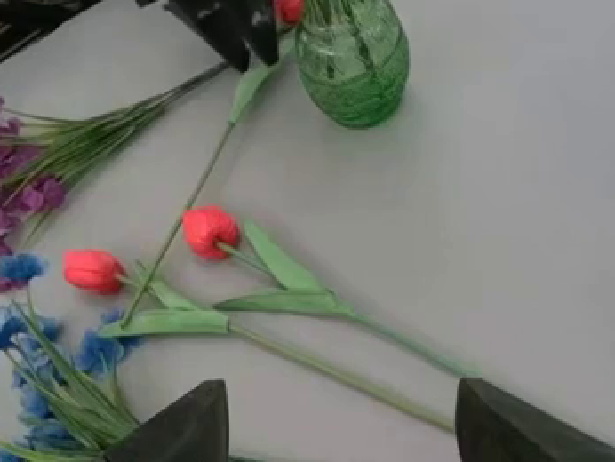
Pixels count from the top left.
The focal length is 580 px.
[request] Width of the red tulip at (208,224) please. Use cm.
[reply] Something like 3.7 cm.
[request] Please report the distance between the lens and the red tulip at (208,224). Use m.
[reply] Approximately 0.398 m.
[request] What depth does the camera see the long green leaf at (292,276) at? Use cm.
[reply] I'd estimate 37.6 cm.
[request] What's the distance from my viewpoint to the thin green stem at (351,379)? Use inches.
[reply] Maybe 13.7 in.
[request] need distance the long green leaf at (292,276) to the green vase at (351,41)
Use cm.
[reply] roughly 15.2 cm
